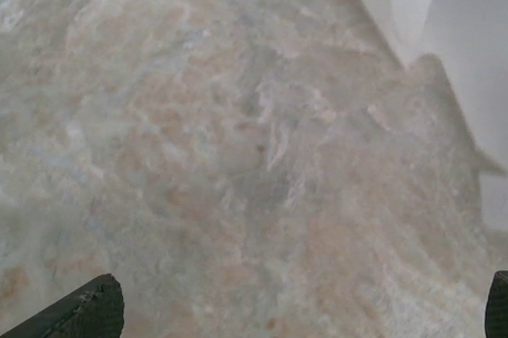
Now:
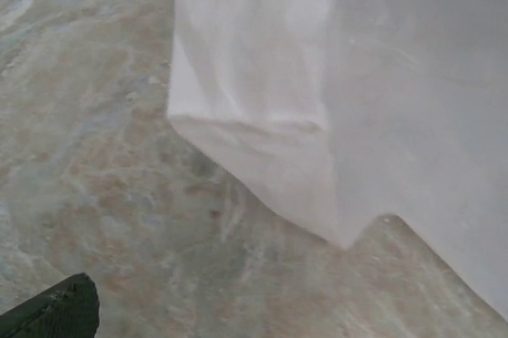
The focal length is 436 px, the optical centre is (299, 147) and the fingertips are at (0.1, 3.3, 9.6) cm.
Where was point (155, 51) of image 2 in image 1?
[208, 9]
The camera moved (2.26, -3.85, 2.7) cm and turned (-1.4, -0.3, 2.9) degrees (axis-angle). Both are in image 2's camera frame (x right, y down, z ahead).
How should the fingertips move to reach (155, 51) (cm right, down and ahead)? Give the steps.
Same point in image 1: (208, 9)
Lens distortion: small
Without the rotation = (208, 9) rotated by (1.4, 0.3, -2.9) degrees = (202, 2)
Parallax in y = 2 - 51 = -49 px
Pixels from centre = 2 - 147 = -145 px
Depth = (focal length * move down - pixels from centre * move ahead) / parallax = (436 * (-3.85) - (-145) * 2.7) / (-49) = (-1678.6 - (-391.5)) / (-49) = -1287.1 / (-49) = 26.3 cm
Right of the camera = (x - centre x) * depth / focal length = (155 - 299) * 26.3 / 436 = -8.7 cm
Down from the camera = (y - centre y) * depth / focal length = (51 - 147) * 26.3 / 436 = -5.8 cm
From the fingertips = (right, down, depth) - fingertips = (-8.7, -5.8, 26.3) - (0.1, 3.3, 9.6) = (-8.8, -9.1, 16.7) cm
Would closing now pinch that exact spot? no
